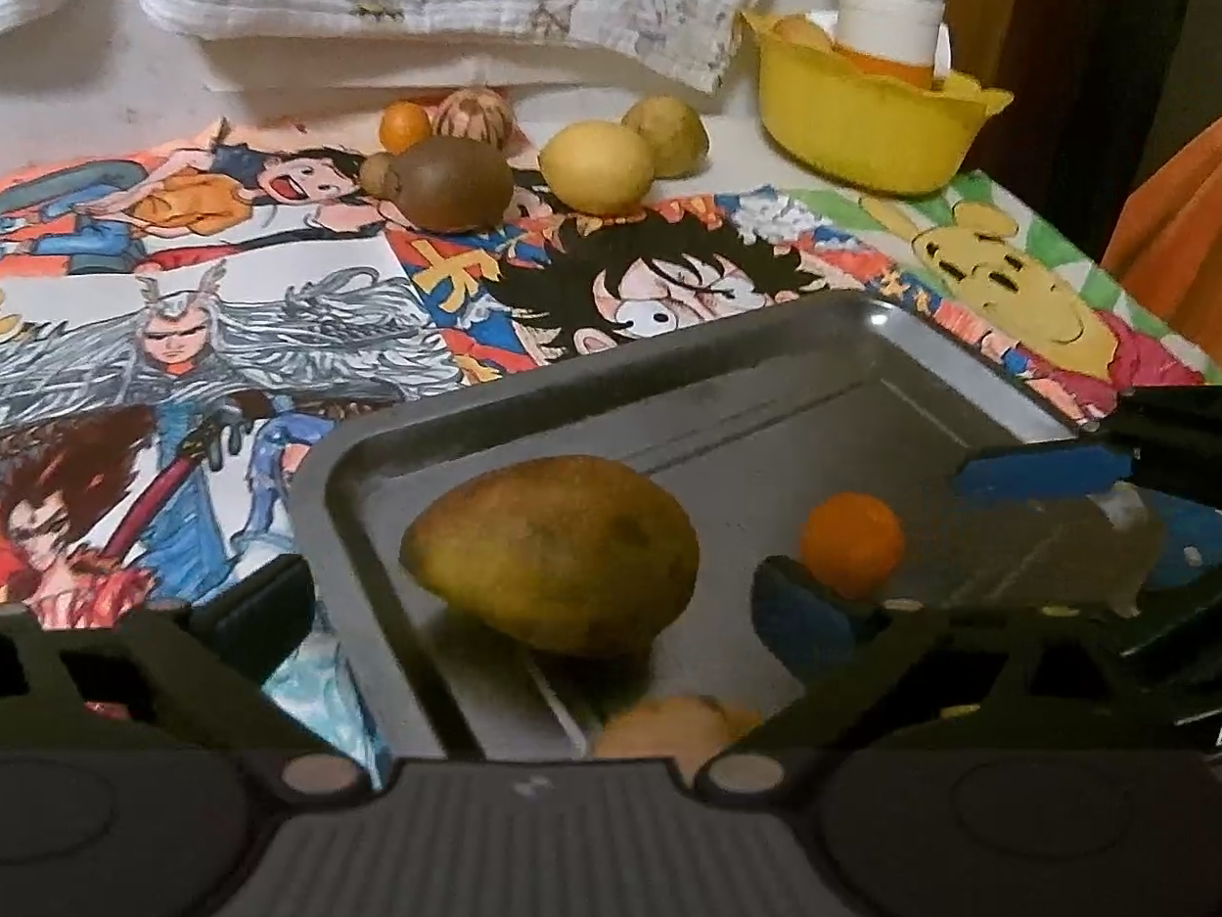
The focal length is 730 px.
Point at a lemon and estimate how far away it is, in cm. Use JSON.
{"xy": [596, 166], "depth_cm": 37.8}
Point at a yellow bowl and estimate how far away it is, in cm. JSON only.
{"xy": [870, 125], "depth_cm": 43.9}
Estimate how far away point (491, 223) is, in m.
0.382
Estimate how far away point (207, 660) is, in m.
0.082
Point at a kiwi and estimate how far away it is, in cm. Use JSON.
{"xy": [454, 184], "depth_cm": 34.7}
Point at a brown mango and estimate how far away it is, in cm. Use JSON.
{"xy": [552, 556], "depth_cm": 16.2}
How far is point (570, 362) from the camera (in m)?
0.275
